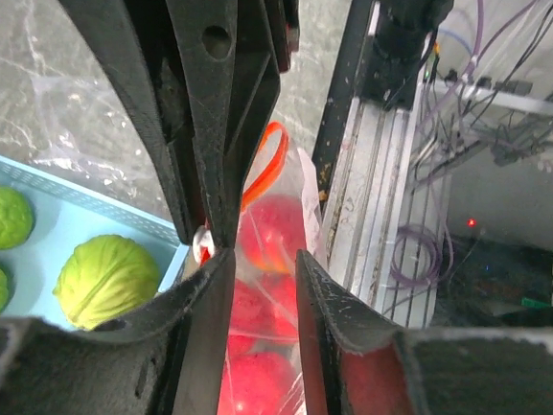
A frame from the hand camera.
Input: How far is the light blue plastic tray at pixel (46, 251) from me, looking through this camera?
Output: 44.8 centimetres
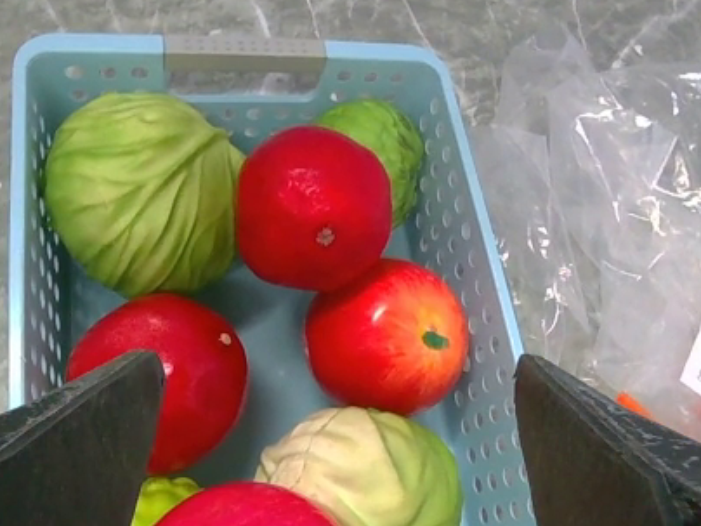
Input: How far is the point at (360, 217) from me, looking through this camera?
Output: 28.4 centimetres
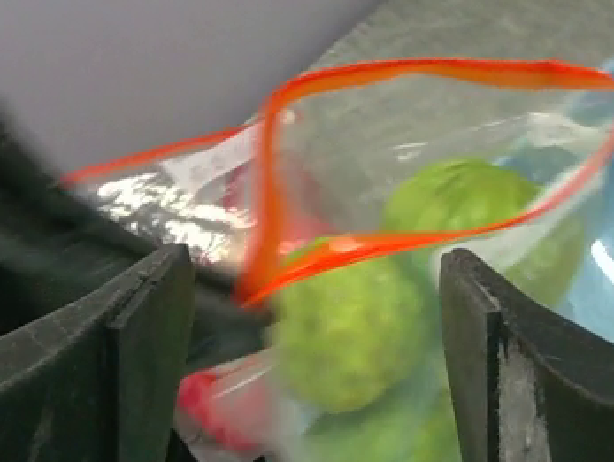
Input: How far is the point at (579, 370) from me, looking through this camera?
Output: 8.1 centimetres
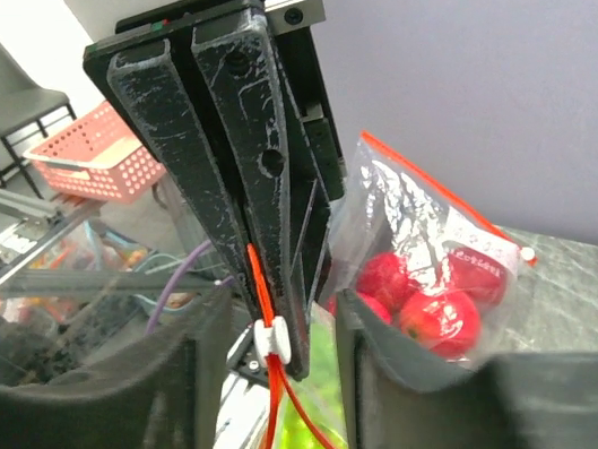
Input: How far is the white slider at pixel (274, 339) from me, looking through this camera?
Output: 15.3 centimetres
